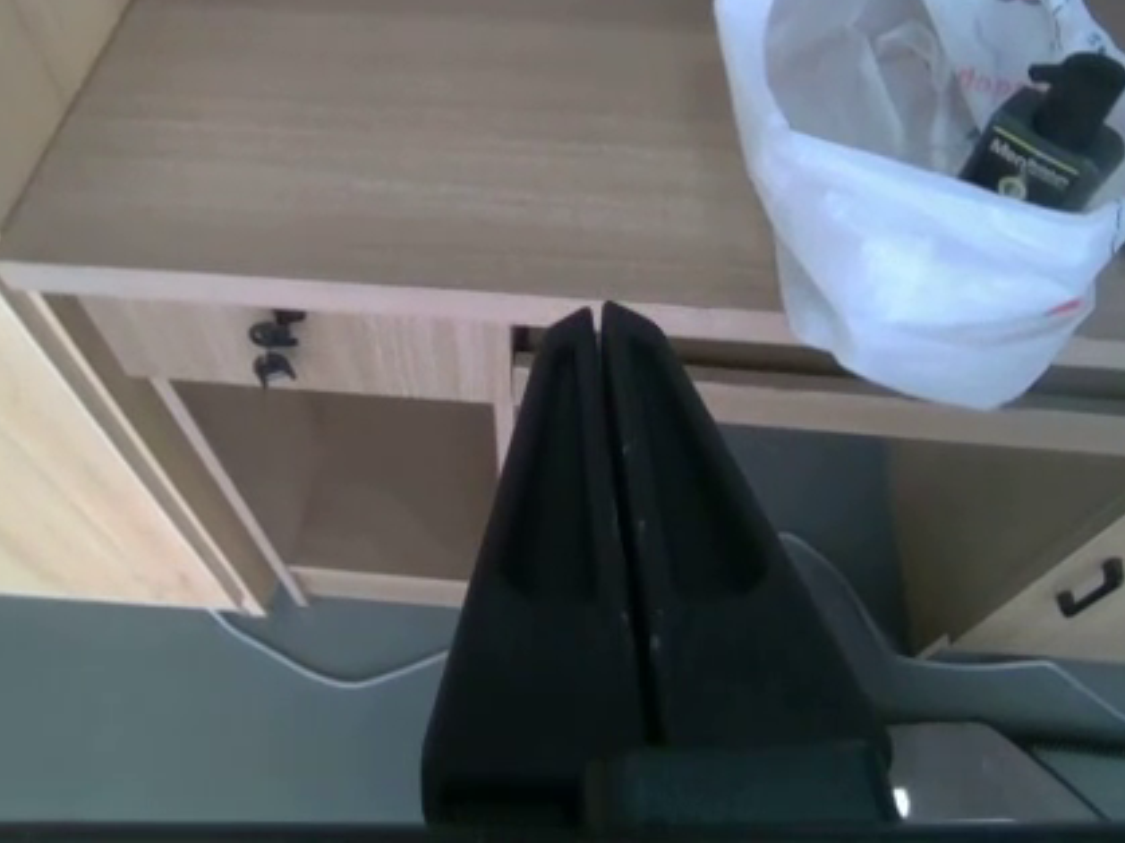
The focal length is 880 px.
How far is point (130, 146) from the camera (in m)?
0.588
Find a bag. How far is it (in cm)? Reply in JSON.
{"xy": [895, 1], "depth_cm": 62.1}
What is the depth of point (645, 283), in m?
0.523
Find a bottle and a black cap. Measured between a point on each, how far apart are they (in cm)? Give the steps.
Bottle: pixel (1051, 149), depth ≈ 45.3 cm
Black cap: pixel (1086, 81), depth ≈ 43.2 cm
Offset across the image ≈ 2.8 cm
Depth offset = 45.3 - 43.2 = 2.1 cm
Distance = √(offset across the image² + depth offset²) = √(2.8² + 2.1²) = 3.5 cm
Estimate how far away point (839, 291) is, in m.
0.459
